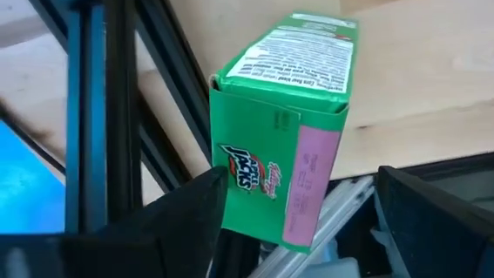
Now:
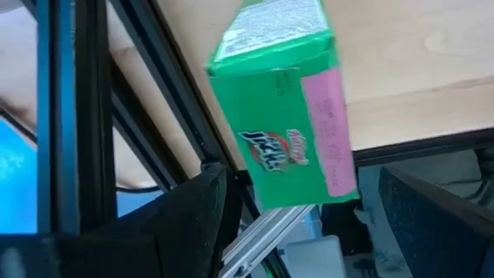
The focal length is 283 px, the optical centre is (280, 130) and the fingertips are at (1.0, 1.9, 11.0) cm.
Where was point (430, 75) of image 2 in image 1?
[456, 94]
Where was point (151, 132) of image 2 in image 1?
[170, 154]
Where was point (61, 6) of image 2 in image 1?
[92, 35]
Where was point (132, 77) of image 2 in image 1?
[153, 99]
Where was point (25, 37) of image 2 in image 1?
[51, 63]
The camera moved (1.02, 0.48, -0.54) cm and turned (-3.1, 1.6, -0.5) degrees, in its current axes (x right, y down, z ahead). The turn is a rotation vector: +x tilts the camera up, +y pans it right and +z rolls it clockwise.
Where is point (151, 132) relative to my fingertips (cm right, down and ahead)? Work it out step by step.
Same point in image 1: (170, 154)
Lens distortion: small
Without the rotation = (170, 154) rotated by (3.1, -1.6, 0.5) degrees = (161, 138)
Shift in x = 161 - 151 = 10 px
Pixels from centre = 161 - 280 = -119 px
Depth = (focal length * move right - pixels from centre * move ahead) / shift = (283 * 1.02 - (-119) * (-0.54)) / 10 = (288.66 - 64.26) / 10 = 224.4 / 10 = 22.4 cm
Right of the camera = (x - centre x) * depth / focal length = (151 - 280) * 22.4 / 283 = -10.2 cm
Down from the camera = (y - centre y) * depth / focal length = (132 - 130) * 22.4 / 283 = 0.2 cm
From the fingertips = (right, down, depth) - fingertips = (-10.2, 0.2, 22.4) - (1.0, 1.9, 11.0) = (-11.2, -1.7, 11.4) cm
If I closed now, would that point be between the fingertips? no
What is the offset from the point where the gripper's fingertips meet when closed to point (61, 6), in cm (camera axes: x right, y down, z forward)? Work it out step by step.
Same point in image 1: (92, 35)
Lens distortion: small
Without the rotation = (92, 35) rotated by (3.1, -1.6, 0.5) degrees = (77, 14)
Shift in x = 77 - 61 = 16 px
Pixels from centre = 77 - 280 = -203 px
Depth = (focal length * move right - pixels from centre * move ahead) / shift = (283 * 1.02 - (-203) * (-0.54)) / 16 = (288.66 - 109.62) / 16 = 179.04 / 16 = 11.2 cm
Right of the camera ~ -8.8 cm
Down from the camera ~ -5.0 cm
From the fingertips = (right, down, depth) - fingertips = (-8.8, -5.0, 11.2) - (1.0, 1.9, 11.0) = (-9.8, -6.9, 0.2) cm
If I closed now, would that point be between the fingertips? no
